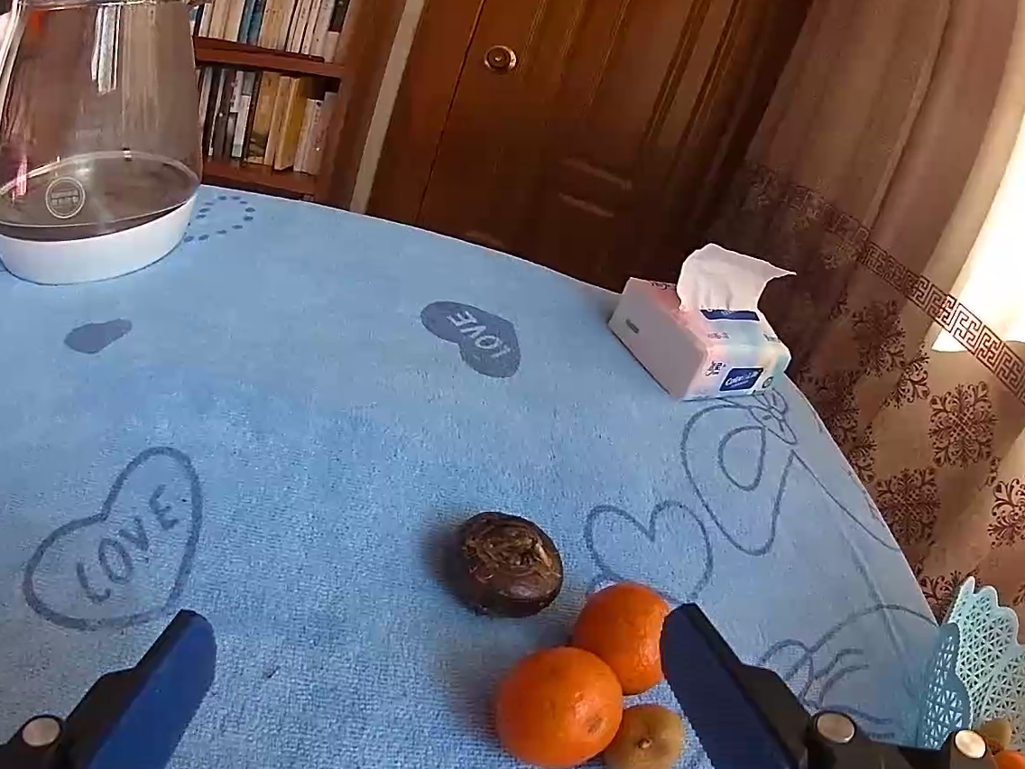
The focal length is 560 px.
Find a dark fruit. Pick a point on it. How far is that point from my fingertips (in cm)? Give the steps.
Where the fingertips would meet: at (435, 598), depth: about 13.1 cm
Dark fruit: at (505, 568), depth: about 18.7 cm
Ahead = object depth - fingertip depth = 18.7 - 13.1 = 5.6 cm
Right of the fingertips: about 2.4 cm
Down from the fingertips: about 0.5 cm
Total distance = sqrt(ahead^2 + right^2 + down^2) = sqrt(5.6^2 + 2.4^2 + 0.5^2) = 6.1 cm
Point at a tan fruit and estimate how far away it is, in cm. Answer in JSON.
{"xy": [646, 747], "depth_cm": 14.7}
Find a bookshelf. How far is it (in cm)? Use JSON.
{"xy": [355, 79], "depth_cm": 93.8}
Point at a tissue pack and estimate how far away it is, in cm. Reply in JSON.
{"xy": [725, 347], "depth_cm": 33.4}
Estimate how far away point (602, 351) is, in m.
0.368
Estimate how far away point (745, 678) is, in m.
0.078
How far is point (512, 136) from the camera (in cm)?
113.4
